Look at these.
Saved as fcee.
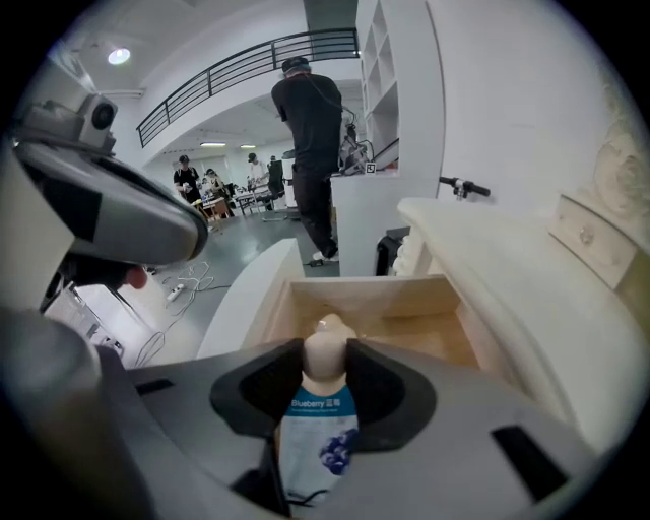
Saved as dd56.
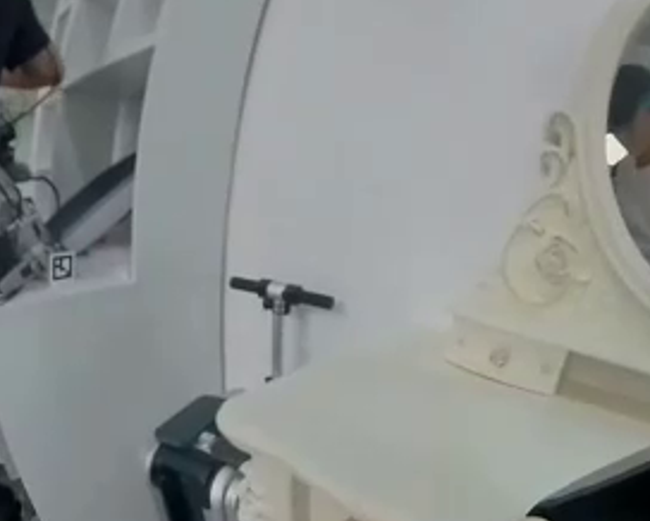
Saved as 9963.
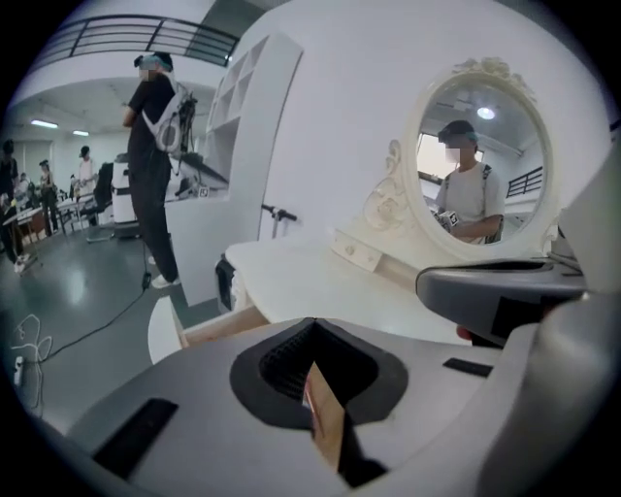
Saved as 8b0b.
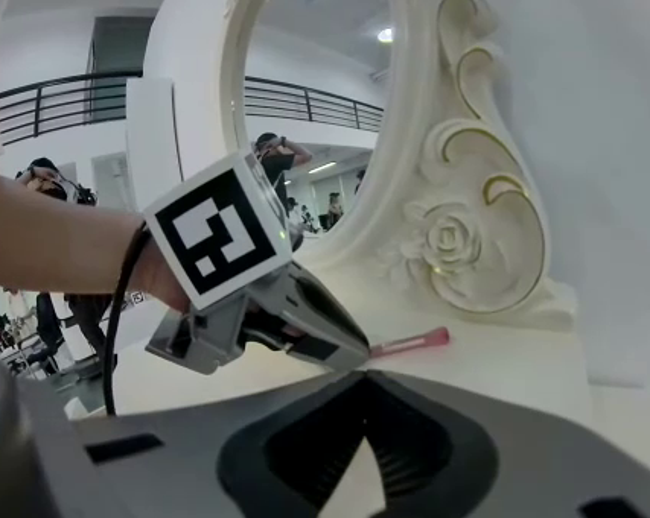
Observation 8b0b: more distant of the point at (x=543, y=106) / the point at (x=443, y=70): The point at (x=443, y=70)
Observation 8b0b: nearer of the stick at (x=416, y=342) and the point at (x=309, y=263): The stick at (x=416, y=342)
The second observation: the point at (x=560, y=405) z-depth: 387 millimeters
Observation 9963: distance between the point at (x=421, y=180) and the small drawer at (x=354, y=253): 337 millimeters
